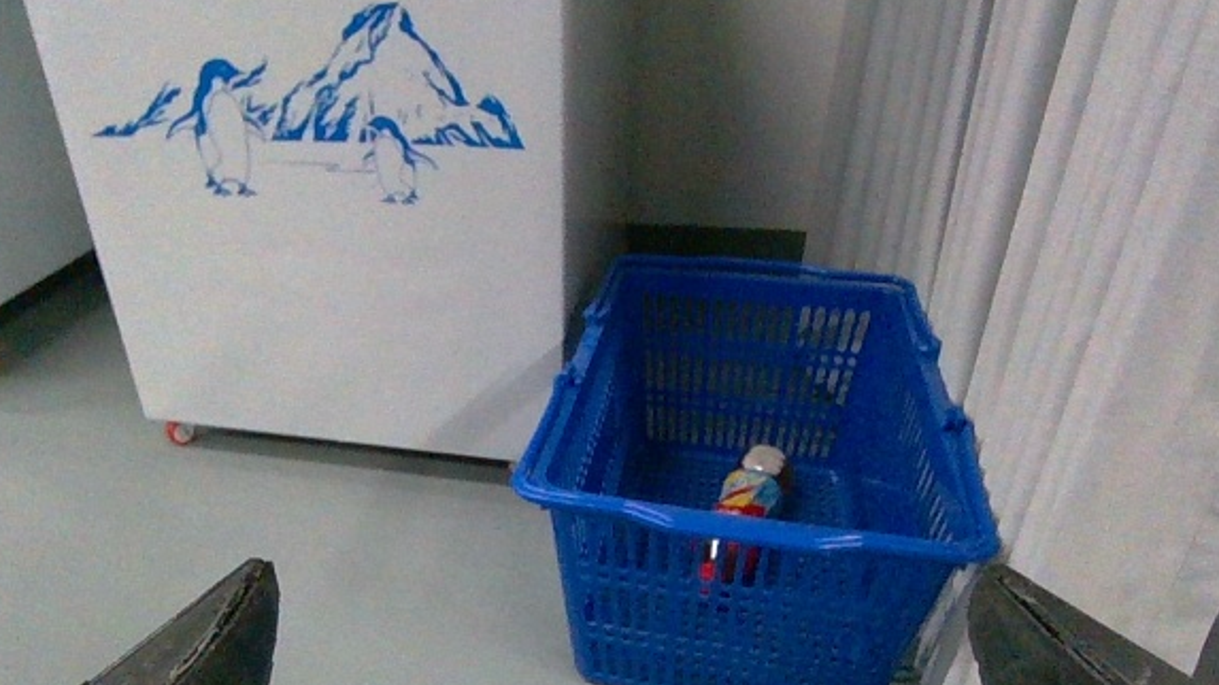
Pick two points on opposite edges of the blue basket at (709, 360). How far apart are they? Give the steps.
True span: about 32.7 cm
Opposite edges: (531, 442), (992, 524)
Span in pixels = sqrt((992 - 531)^2 + (524 - 442)^2) = 468 px
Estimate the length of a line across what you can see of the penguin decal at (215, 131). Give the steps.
True span: about 12.4 cm
Opposite edges: (215, 60), (215, 194)
Span in pixels = 194 - 60 = 134 px
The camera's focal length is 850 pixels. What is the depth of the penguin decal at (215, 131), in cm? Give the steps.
Distance = focal length * true span / span in pixels = 850 * 12.4 / 134 = 78.7 cm
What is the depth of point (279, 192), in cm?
80.4
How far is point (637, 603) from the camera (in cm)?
67.7
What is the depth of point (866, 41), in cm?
108.4
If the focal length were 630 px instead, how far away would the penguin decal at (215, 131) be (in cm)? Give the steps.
Distance = focal length * true span / span in pixels = 630 * 12.4 / 134 = 58.3 cm
